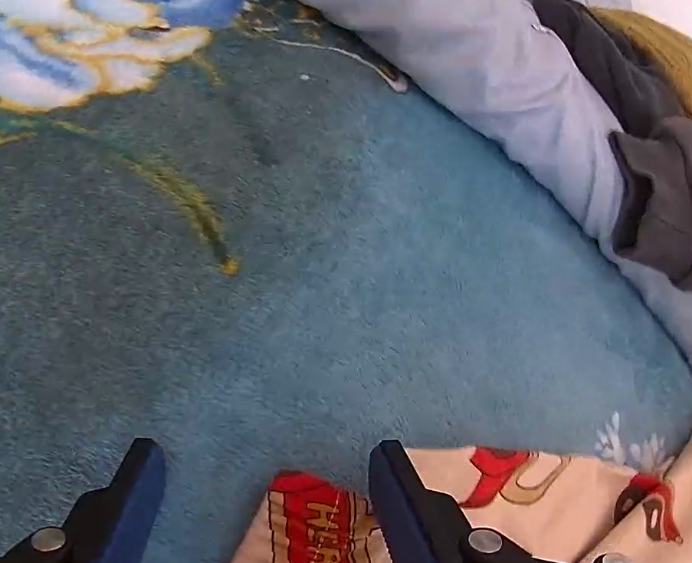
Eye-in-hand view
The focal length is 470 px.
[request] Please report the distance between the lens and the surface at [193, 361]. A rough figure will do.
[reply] Somewhere near 0.13 metres.
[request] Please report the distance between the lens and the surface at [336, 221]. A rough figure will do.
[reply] Somewhere near 0.18 metres.
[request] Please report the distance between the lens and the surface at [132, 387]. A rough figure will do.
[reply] Somewhere near 0.12 metres.
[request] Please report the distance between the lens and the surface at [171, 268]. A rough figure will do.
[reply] Somewhere near 0.14 metres.
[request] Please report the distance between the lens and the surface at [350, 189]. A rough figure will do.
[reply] Somewhere near 0.19 metres.
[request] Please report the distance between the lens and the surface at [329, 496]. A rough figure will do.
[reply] Somewhere near 0.12 metres.
